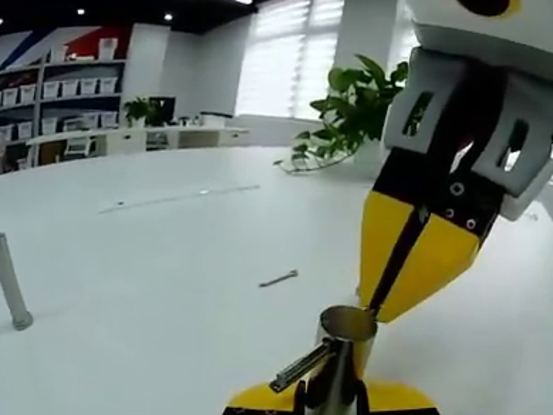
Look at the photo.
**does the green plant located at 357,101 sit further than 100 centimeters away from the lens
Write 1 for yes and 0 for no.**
0

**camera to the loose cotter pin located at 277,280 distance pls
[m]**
The camera is 0.235 meters from the loose cotter pin located at 277,280.

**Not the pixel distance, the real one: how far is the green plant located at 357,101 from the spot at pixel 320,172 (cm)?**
~22.3 centimeters

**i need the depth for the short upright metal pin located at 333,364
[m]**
Depth: 0.087 meters.

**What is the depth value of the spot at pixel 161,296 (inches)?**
Maybe 7.8 inches.

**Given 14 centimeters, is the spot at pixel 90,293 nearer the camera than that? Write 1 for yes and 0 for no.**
0

